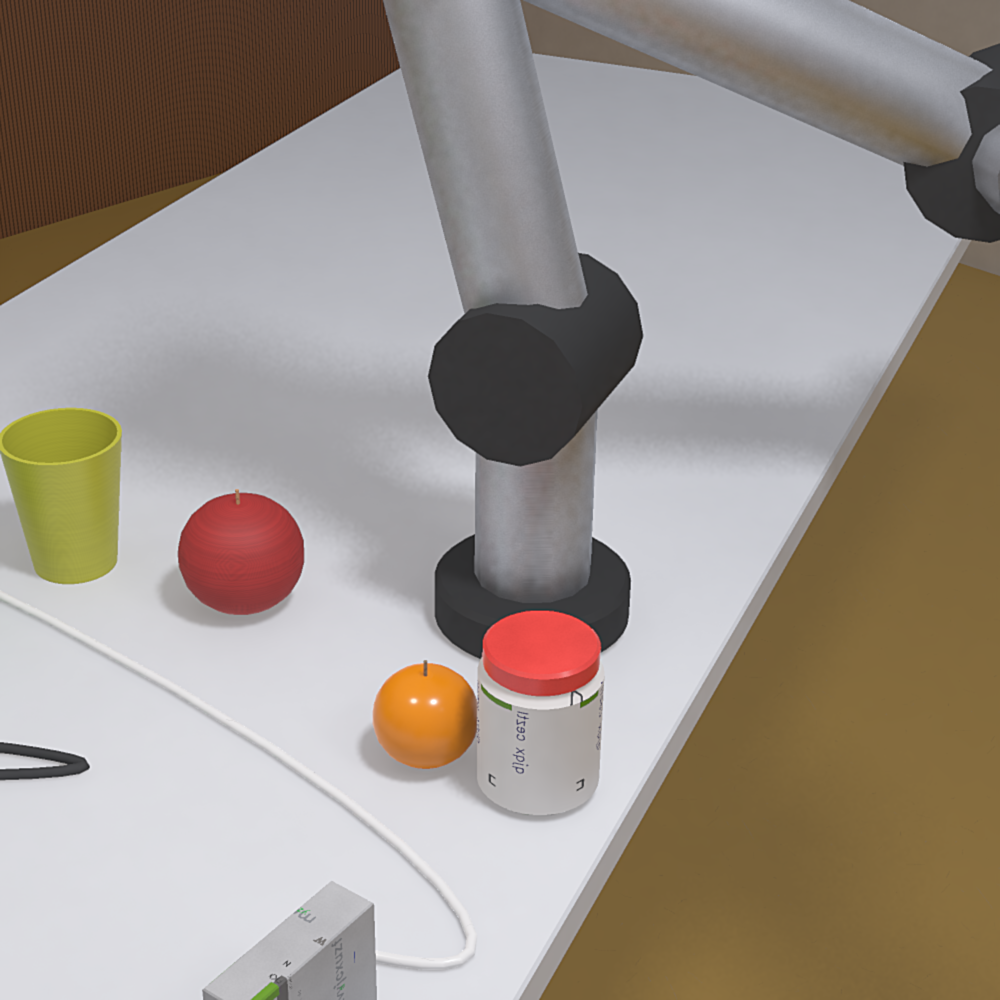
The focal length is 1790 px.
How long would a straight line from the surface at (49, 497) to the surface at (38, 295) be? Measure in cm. In the real scene, the surface at (49, 497) and the surface at (38, 295) are separated by 51.3 centimeters, point to point.
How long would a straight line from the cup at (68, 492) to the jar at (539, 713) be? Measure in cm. In the real scene, the cup at (68, 492) and the jar at (539, 713) are separated by 38.4 centimeters, point to point.
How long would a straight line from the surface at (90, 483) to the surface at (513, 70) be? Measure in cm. In the real scene, the surface at (90, 483) and the surface at (513, 70) are separated by 40.1 centimeters, point to point.
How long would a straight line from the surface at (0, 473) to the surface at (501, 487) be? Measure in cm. In the real scene, the surface at (0, 473) and the surface at (501, 487) are separated by 44.9 centimeters, point to point.
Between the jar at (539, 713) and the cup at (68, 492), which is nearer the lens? Of the cup at (68, 492) and the jar at (539, 713), the one in front from the camera's view is the jar.
